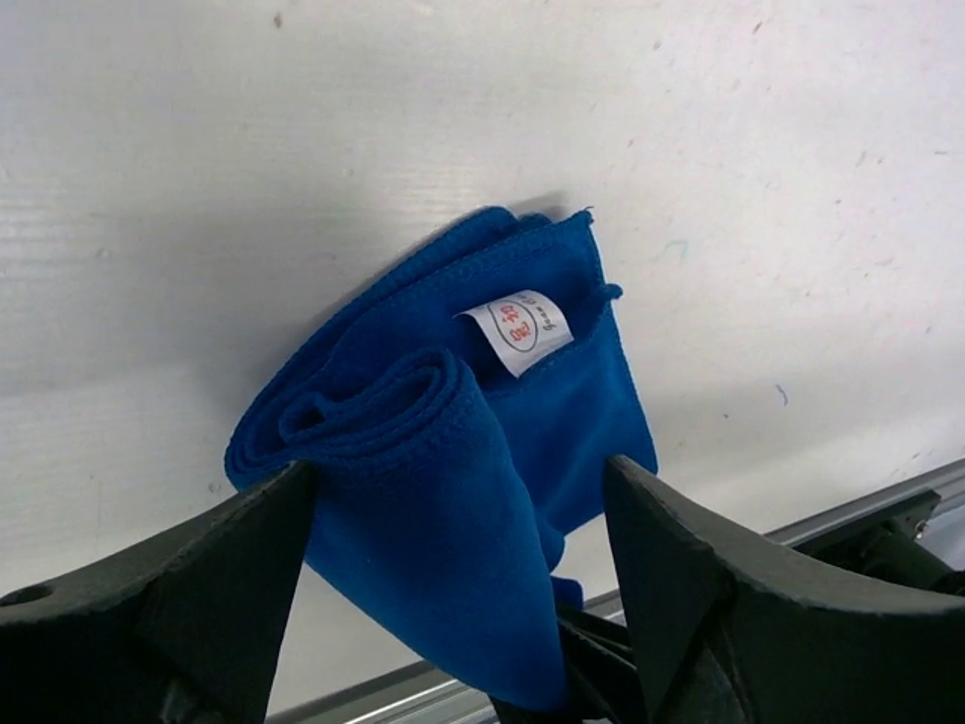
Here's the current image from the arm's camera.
Work out how far left or right the white tag is from the claw. Answer in millimetres.
=> Right by 18 mm
Is the white tag still farther away than 20 mm along the line the tool tip is pointing?
=> Yes
Say how far the tool tip is from the blue towel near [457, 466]. Answer in millimetres.
=> 13 mm
